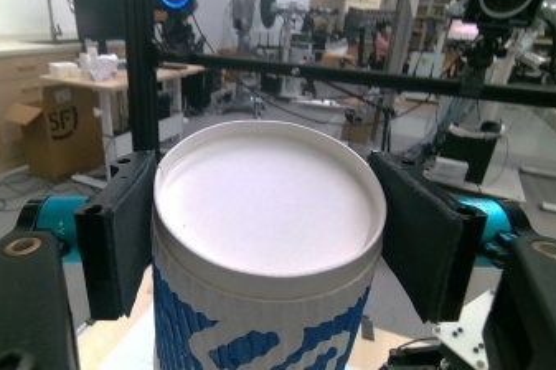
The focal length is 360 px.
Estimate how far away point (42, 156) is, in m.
2.431
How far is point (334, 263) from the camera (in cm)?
7.8
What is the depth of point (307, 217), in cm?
8.9
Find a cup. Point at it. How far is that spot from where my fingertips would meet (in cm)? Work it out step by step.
Where the fingertips would meet: pixel (260, 195), depth ≈ 11.4 cm
Cup: pixel (268, 203), depth ≈ 9.2 cm
Ahead = object depth − fingertip depth = 9.2 − 11.4 = -2.2 cm
Right of the fingertips ≈ 0.0 cm
Down from the fingertips ≈ 0.1 cm
Distance = √(ahead² + right² + down²) = √((-2.2)² + 0.0² + 0.1²) = 2.2 cm
